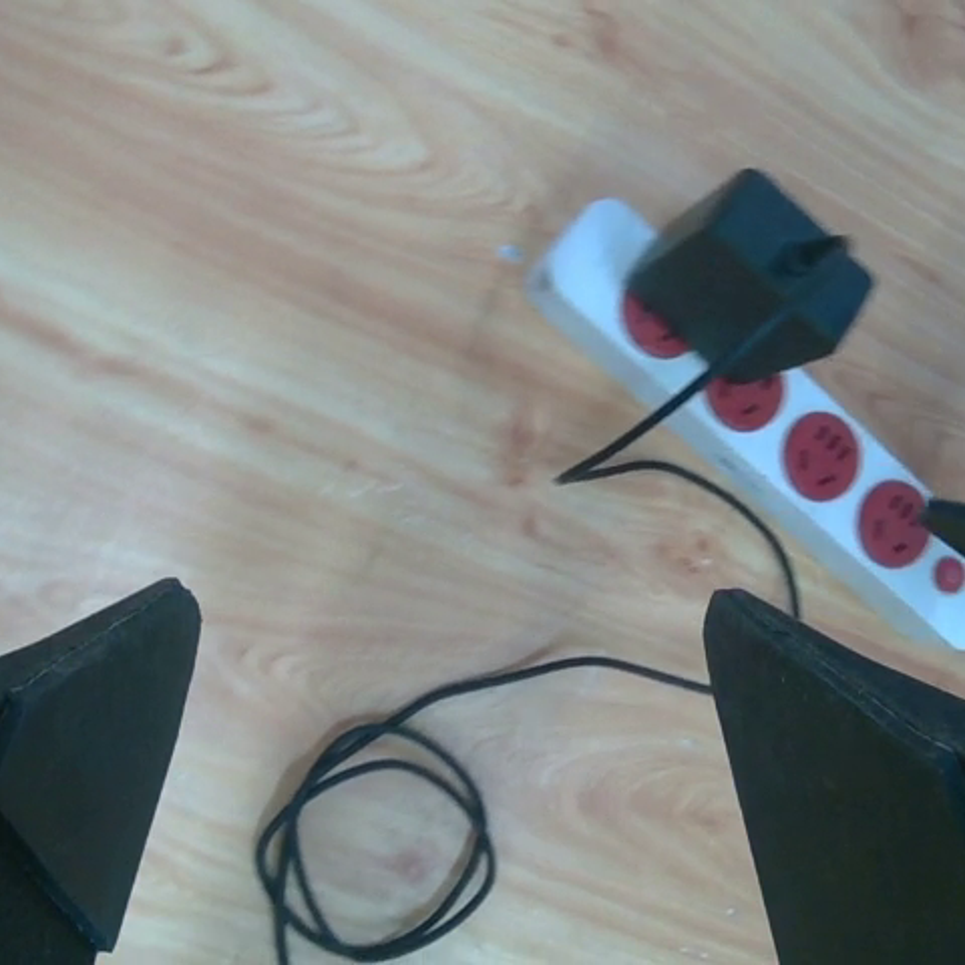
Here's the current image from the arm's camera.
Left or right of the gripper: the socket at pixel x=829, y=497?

right

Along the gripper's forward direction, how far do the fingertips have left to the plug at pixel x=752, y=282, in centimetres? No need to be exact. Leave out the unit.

15

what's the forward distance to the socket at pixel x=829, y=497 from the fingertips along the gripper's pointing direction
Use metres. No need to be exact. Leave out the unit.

0.15

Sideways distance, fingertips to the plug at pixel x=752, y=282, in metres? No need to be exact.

0.09 to the right

